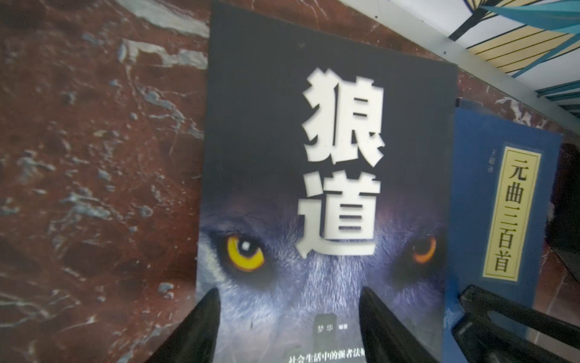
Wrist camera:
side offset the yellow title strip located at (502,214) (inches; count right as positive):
6.0
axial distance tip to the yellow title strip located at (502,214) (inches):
2.2
